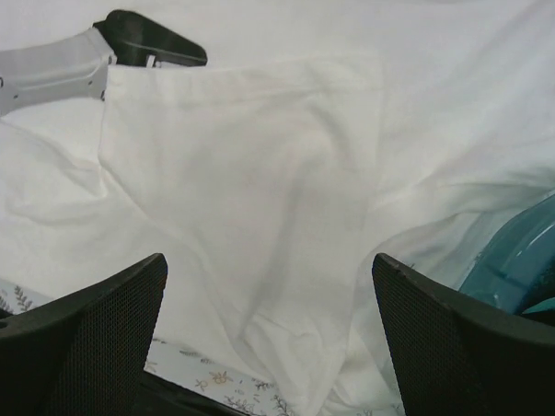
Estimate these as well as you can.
Tell me the distance between the camera and the surface at (454, 151).
Approx. 23.6 centimetres.
Tell me the distance between the camera and the surface at (324, 179).
Approx. 24.8 centimetres.
Tell me the distance between the camera and the surface at (548, 124).
Approx. 22.8 centimetres.
Tell me the distance between the camera and the surface at (86, 257).
Approx. 27.6 centimetres.
Tell me the distance between the camera and the surface at (377, 119).
Approx. 23.7 centimetres.
